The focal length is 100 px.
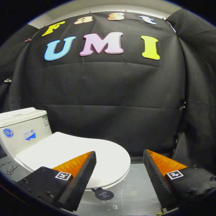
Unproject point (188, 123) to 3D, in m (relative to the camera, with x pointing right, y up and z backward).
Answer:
(0.694, -0.150, -0.639)

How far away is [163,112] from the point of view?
728 millimetres

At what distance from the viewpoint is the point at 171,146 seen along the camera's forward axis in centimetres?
78.0

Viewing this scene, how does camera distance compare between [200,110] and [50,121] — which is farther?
[50,121]

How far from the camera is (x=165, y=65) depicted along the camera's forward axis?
67.2cm

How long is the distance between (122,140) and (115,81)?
550mm

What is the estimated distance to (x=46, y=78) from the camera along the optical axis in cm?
72.0

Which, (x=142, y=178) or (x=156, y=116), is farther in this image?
(x=156, y=116)

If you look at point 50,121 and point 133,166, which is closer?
point 133,166

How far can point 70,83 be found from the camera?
728 mm

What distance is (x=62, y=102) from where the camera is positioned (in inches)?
29.21

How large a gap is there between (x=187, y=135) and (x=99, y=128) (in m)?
0.78

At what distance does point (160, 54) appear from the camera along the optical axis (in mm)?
659

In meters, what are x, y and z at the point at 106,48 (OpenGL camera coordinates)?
(-0.031, 0.574, -0.680)

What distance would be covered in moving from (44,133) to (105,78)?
61.1cm

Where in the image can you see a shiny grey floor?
(136,192)

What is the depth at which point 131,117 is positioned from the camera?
2.443 feet

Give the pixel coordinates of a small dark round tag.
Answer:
[104,195]

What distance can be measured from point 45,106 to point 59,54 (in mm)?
553
